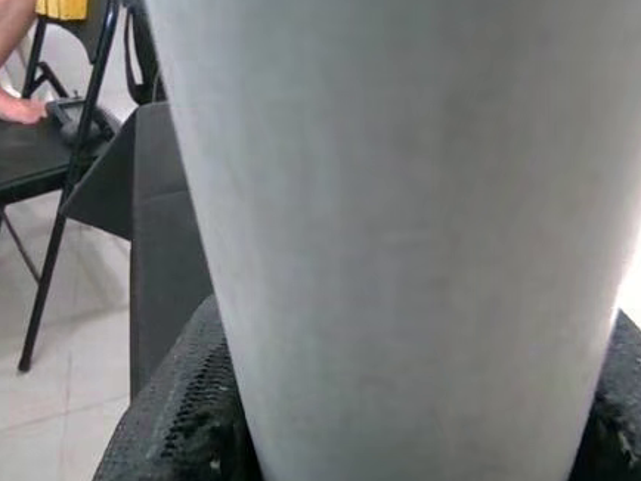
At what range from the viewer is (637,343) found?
68 mm

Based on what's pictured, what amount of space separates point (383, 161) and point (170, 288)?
24.6 cm

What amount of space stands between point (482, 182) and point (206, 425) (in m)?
0.037

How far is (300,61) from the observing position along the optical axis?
4.4 cm

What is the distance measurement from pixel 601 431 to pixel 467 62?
0.134 feet

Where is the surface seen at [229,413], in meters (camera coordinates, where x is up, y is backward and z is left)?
(-0.018, -0.064, 0.009)

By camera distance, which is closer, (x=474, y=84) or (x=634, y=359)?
(x=474, y=84)

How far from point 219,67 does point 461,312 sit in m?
0.029

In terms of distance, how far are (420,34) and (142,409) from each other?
0.048m

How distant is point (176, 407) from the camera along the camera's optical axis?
64 mm

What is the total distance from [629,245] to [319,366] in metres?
0.031

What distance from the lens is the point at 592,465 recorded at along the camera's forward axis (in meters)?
0.061

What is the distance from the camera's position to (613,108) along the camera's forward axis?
4.5 cm

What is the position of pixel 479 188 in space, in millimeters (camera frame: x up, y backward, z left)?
(4, -47, -13)

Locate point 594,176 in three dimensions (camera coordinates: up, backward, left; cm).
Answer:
(0.5, -4.8, -2.3)

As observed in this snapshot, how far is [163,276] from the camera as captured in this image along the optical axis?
0.287m

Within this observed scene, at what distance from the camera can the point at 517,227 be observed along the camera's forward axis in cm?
4.9

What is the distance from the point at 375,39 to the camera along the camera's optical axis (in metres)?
0.042

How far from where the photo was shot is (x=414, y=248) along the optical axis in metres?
0.050
